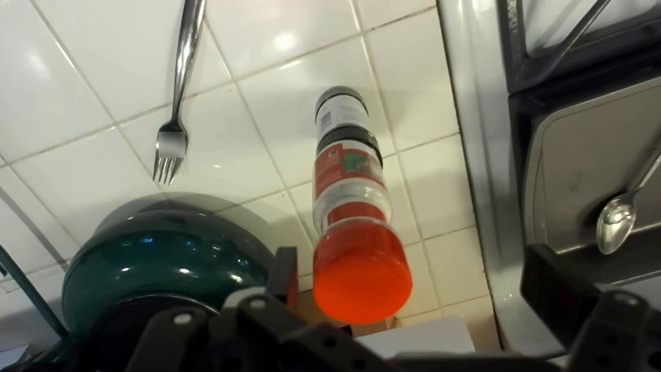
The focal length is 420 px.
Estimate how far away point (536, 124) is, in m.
0.324
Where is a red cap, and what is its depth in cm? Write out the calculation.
Location: (362, 280)
Opposite edges: (362, 220), (362, 323)
Apparent size = 323 - 220 = 103 px
Real size: about 4.9 cm
Distance = focal length * real size / apparent size = 420 * 4.9 / 103 = 20.0 cm
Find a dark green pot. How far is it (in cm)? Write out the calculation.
Location: (179, 254)
Opposite edges: (63, 287), (261, 243)
Apparent size = sqrt((261 - 63)^2 + (287 - 243)^2) = 203 px
Real size: about 17.7 cm
Distance = focal length * real size / apparent size = 420 * 17.7 / 203 = 36.6 cm
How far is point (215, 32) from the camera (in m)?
0.323
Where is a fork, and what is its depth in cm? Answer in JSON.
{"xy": [172, 144], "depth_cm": 36.0}
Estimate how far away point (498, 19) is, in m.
0.338
